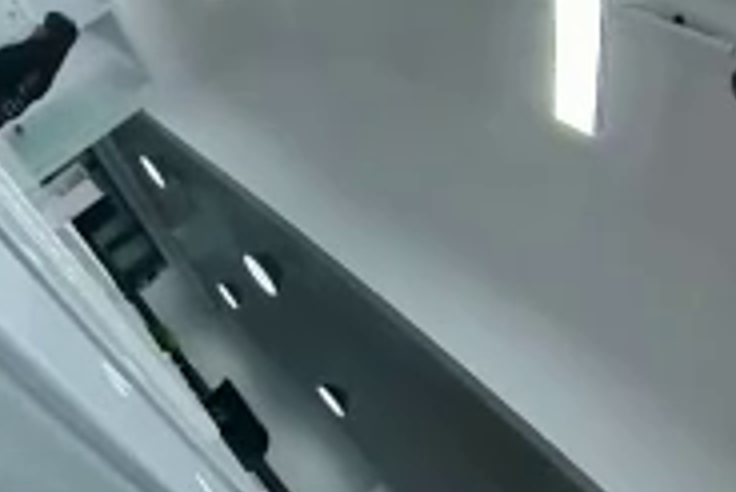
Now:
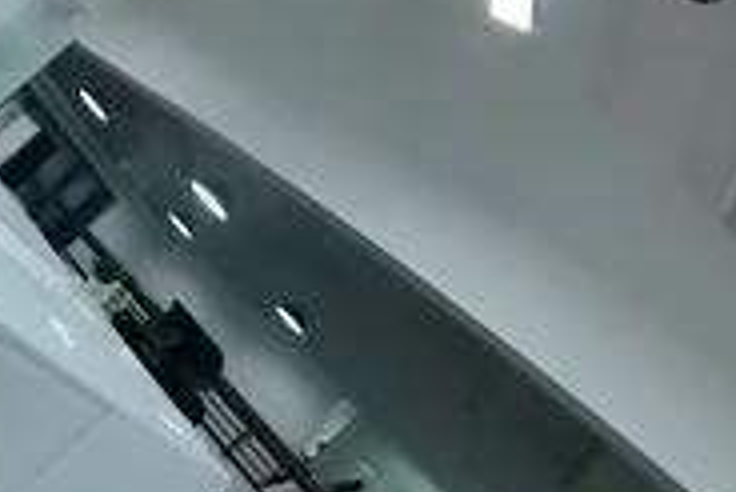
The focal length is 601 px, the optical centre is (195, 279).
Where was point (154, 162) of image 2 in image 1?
[207, 231]
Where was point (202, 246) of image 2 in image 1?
[248, 319]
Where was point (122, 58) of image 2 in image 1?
[185, 128]
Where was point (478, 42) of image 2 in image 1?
[538, 145]
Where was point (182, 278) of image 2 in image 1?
[225, 351]
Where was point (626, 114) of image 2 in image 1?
[681, 219]
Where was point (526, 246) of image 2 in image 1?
[574, 347]
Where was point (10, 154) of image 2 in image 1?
[74, 213]
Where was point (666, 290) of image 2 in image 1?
[713, 399]
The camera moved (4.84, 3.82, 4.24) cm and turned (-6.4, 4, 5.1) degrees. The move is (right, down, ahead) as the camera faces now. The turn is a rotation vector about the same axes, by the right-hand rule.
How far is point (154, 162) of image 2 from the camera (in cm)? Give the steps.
Same point in image 1: (207, 231)
Lens distortion: small
With the camera's turn undone = (207, 231) rotated by (6.4, -4, -5.1) degrees = (157, 163)
Shift in x = 157 - 154 = 3 px, too small to triangulate
Depth ≈ 577.0 cm
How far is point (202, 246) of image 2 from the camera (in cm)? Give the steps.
Same point in image 1: (248, 319)
Lens distortion: small
With the camera's turn undone = (248, 319) rotated by (6.4, -4, -5.1) degrees = (206, 249)
Shift in x = 206 - 202 = 4 px, too small to triangulate
Depth ≈ 605.2 cm
